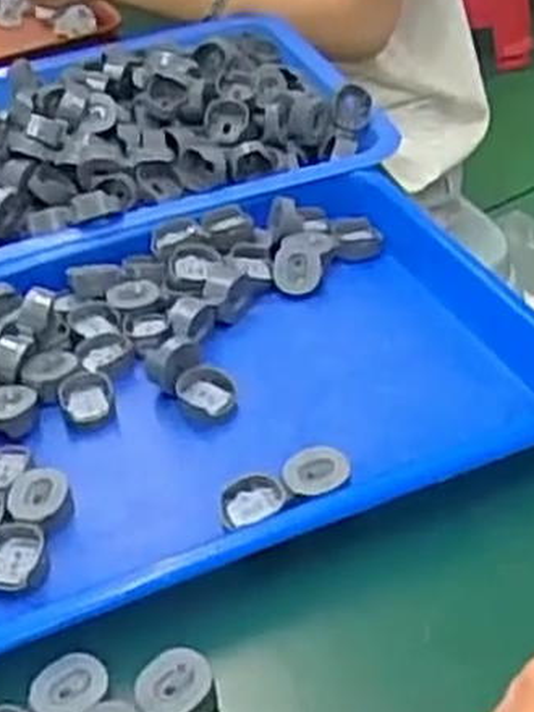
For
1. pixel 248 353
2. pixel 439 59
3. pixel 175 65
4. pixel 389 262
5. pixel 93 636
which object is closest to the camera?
pixel 93 636

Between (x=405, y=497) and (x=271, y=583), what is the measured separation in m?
0.064

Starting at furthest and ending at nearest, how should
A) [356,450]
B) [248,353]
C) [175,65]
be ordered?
[175,65]
[248,353]
[356,450]

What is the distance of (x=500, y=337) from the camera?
1.813 feet

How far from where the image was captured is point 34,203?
2.084 ft

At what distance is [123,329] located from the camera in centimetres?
56.9

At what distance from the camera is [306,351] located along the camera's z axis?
1.807 feet

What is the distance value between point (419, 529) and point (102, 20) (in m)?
0.598

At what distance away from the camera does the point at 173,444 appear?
0.512m

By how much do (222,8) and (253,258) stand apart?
12.91 inches

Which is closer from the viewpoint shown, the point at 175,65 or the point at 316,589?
the point at 316,589

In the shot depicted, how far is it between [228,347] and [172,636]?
0.174m

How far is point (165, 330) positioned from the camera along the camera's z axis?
1.837 feet

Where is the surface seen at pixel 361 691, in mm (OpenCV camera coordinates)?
(35, 123, 422)

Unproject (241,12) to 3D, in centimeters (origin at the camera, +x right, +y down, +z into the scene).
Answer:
(-1.9, -26.6, 84.2)

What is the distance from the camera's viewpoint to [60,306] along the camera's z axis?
1.975 ft

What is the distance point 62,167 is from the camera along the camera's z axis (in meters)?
0.645

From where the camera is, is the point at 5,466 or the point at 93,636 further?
the point at 5,466

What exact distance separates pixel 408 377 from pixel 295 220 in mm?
140

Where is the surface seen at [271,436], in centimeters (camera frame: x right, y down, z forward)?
(0.2, 3.5, 49.9)

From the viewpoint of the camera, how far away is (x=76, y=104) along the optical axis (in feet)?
2.170

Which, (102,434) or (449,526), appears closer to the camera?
(449,526)

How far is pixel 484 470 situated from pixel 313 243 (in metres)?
0.195
